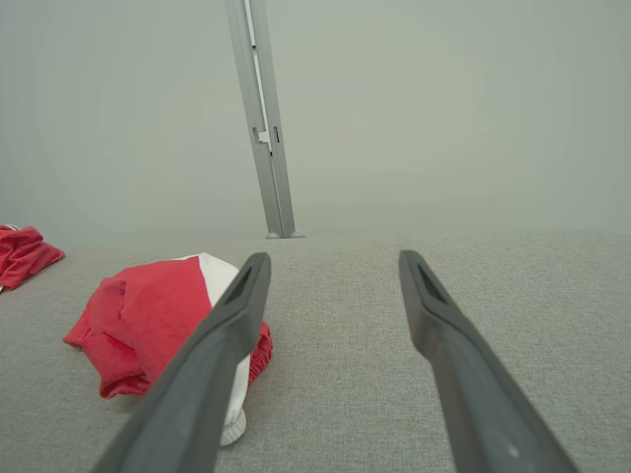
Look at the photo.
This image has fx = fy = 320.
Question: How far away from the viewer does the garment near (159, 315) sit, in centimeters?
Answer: 21.0

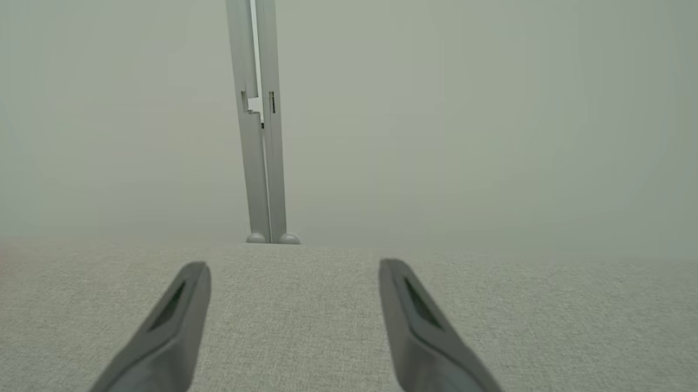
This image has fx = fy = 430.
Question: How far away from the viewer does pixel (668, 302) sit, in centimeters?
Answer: 39.2

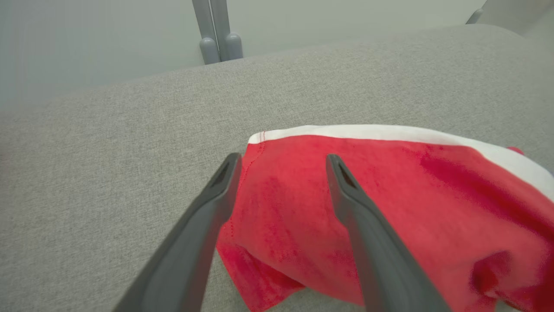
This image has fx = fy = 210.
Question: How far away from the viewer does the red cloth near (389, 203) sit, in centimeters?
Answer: 10.9

